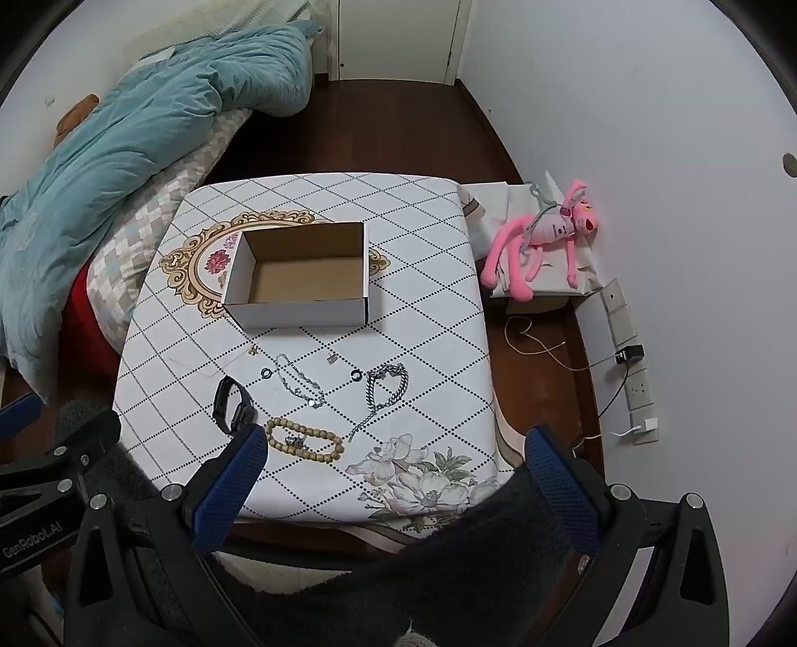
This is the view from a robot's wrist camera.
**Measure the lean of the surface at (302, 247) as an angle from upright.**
4 deg

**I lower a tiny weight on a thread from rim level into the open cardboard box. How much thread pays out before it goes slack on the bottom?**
2.6 inches

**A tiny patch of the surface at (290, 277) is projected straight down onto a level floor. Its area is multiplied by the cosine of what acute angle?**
1 deg

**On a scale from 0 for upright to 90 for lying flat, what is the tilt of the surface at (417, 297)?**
90 deg

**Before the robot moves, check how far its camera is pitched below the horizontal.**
64 deg

